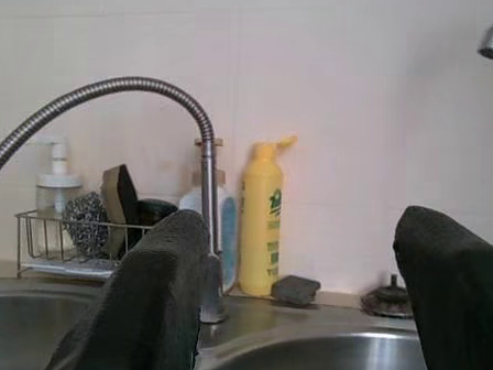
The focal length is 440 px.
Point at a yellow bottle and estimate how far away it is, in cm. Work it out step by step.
Pixel: (262, 216)
Opposite edges: (251, 296), (271, 142)
Size in the image = √((271 − 251)² + (296 − 142)²) = 155 px
Physical size ≈ 19.4 cm
Depth = focal length × physical size / size in the image = 440 × 19.4 / 155 = 55.1 cm
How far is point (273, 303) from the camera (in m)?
0.548
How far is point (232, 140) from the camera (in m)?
0.593
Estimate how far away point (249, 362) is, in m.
0.419
